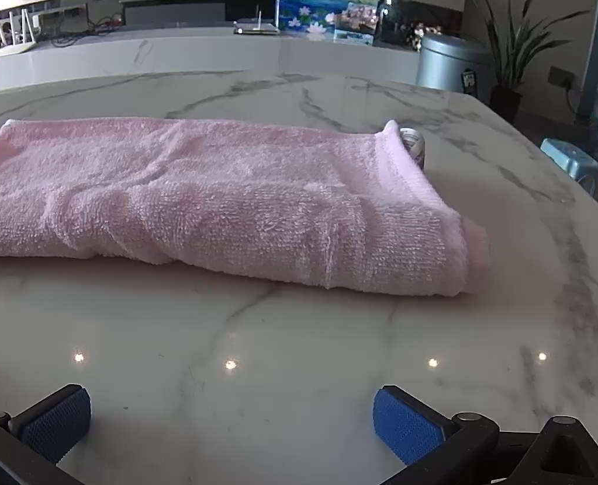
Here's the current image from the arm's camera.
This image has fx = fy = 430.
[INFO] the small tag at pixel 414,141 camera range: 271 mm
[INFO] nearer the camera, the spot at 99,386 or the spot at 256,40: The spot at 99,386
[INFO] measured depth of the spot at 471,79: 1273 mm
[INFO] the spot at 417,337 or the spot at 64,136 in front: The spot at 417,337
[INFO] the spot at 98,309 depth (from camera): 180 mm
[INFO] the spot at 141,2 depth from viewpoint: 1482 mm
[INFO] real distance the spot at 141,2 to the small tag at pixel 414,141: 1655 mm
